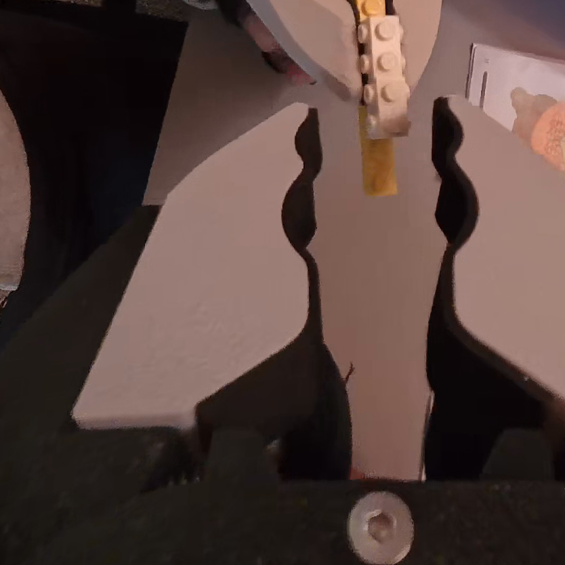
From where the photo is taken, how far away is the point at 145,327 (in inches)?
3.17

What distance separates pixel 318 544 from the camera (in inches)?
2.19

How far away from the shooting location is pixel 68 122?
393 millimetres

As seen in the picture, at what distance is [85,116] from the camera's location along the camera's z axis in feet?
1.303

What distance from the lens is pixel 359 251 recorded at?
0.297 metres

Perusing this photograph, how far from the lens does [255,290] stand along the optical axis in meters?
0.082

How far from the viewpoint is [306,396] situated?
0.266 feet

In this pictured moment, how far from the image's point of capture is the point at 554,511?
2.09 inches

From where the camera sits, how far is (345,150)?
28.8cm
